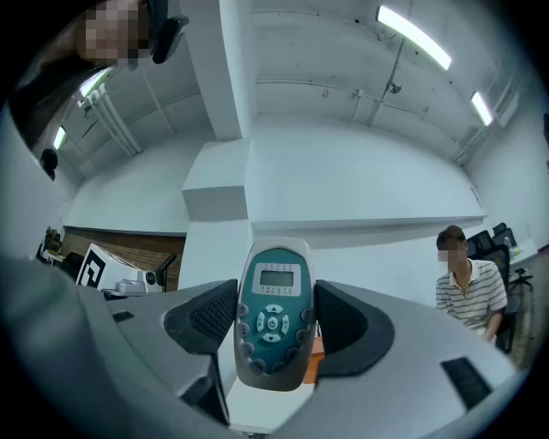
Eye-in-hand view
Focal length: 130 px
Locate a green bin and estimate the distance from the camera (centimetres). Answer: green bin not found
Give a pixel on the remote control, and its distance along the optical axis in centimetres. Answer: [273, 315], 7 centimeters
